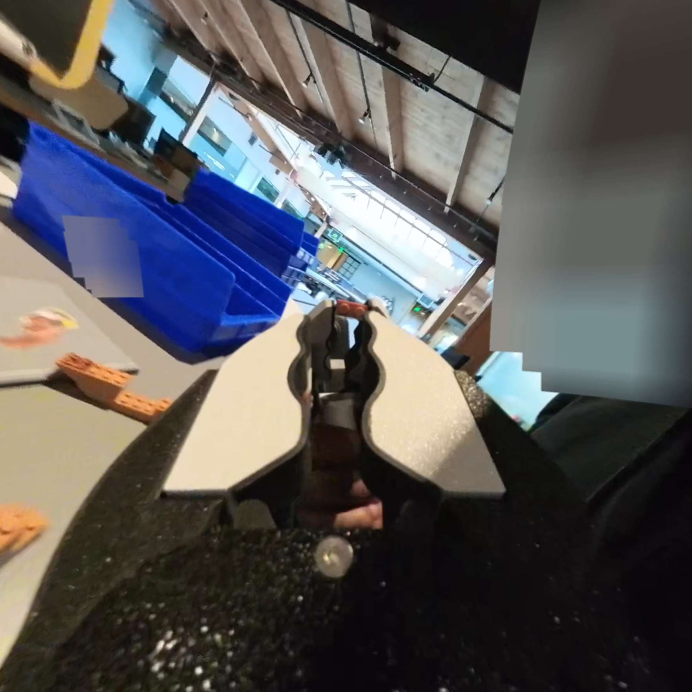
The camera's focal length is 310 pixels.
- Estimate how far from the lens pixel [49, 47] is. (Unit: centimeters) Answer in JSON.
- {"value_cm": 40.5}
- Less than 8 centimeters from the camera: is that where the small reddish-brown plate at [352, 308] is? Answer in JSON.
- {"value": false}
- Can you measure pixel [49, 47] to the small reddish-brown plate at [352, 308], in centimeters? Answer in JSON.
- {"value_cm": 60.3}
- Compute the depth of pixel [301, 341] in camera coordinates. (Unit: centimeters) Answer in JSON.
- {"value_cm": 10.8}
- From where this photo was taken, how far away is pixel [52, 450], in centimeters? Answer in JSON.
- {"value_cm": 16.6}
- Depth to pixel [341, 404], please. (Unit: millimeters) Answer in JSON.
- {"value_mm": 227}
